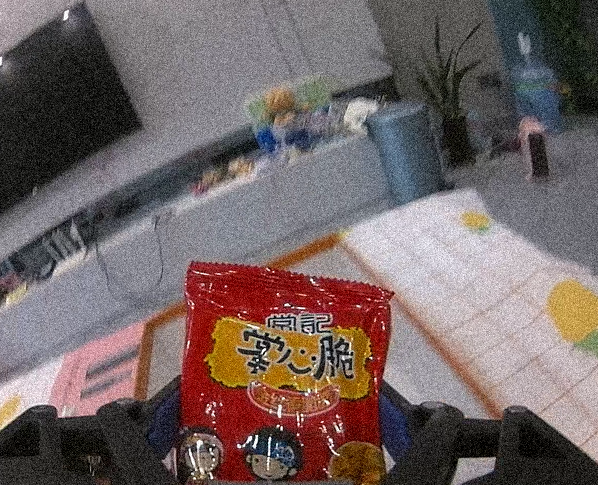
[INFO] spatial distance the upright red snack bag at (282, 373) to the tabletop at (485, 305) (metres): 0.344
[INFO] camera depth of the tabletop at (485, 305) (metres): 0.374
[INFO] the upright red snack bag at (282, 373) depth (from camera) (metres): 0.097
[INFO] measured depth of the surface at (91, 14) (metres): 1.279
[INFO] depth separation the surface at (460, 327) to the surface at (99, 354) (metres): 0.203
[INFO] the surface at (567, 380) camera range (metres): 0.256
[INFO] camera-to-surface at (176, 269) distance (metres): 1.611
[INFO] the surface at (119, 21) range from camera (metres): 1.396
